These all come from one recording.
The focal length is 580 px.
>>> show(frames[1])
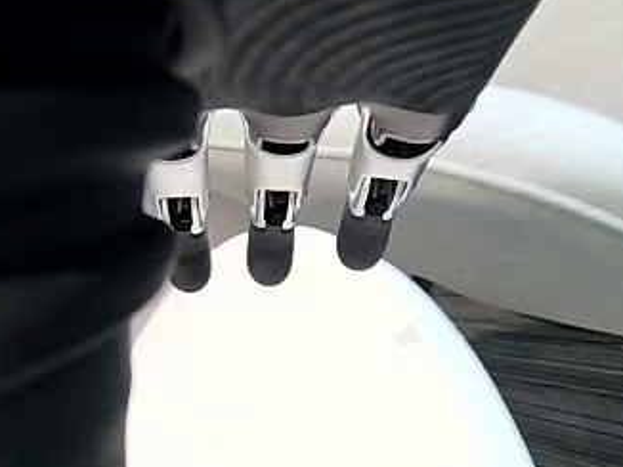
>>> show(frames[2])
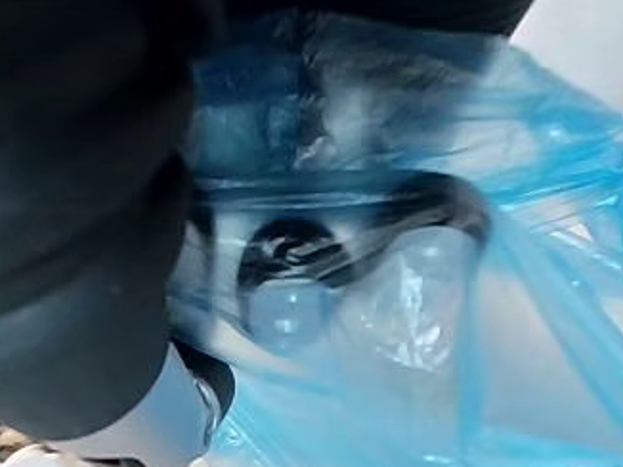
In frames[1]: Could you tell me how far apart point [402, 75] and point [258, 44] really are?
About 2.2 centimeters.

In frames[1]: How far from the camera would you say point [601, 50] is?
About 40.6 centimeters.

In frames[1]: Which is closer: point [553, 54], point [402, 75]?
Point [402, 75].

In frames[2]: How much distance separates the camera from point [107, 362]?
About 6.8 centimeters.

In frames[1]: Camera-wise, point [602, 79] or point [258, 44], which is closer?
Point [258, 44].

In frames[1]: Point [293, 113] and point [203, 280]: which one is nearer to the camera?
Point [293, 113].

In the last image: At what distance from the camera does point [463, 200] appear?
About 12.6 centimeters.

